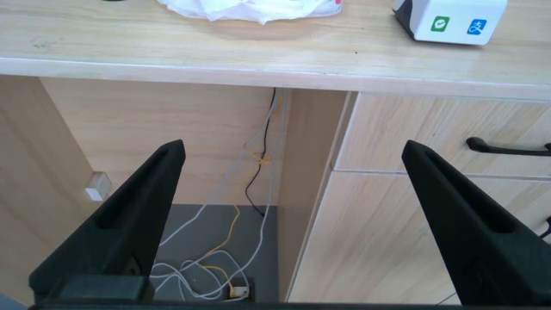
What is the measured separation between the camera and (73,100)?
84.0 cm

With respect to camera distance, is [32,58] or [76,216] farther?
[76,216]

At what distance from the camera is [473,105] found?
0.329 metres

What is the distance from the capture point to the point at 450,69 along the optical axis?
312 mm

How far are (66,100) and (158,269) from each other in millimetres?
657

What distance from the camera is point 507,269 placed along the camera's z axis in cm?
7.2

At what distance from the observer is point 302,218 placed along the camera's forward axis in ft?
1.948

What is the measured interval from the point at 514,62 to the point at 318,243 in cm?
40.8

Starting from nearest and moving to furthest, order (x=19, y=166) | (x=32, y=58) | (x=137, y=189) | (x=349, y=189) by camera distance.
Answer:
(x=137, y=189) → (x=32, y=58) → (x=349, y=189) → (x=19, y=166)

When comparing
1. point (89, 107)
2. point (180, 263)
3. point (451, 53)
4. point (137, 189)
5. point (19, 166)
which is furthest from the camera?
point (180, 263)

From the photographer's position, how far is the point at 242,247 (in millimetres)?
1116

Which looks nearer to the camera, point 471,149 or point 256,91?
point 471,149

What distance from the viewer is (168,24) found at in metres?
0.330

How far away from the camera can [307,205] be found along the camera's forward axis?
548 millimetres

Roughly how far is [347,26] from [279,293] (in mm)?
908

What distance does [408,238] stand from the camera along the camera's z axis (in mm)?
555

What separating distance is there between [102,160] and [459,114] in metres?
1.100

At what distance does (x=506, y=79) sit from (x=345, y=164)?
0.684 ft

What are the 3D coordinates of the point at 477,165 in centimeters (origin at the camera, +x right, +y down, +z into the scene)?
(31.1, 0.3, 42.4)

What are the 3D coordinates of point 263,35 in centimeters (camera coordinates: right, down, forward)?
(-1.1, -15.1, 33.0)

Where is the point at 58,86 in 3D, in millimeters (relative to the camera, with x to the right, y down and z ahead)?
(-617, -224, 808)

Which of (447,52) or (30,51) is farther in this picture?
(447,52)

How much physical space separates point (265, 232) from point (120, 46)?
961 millimetres
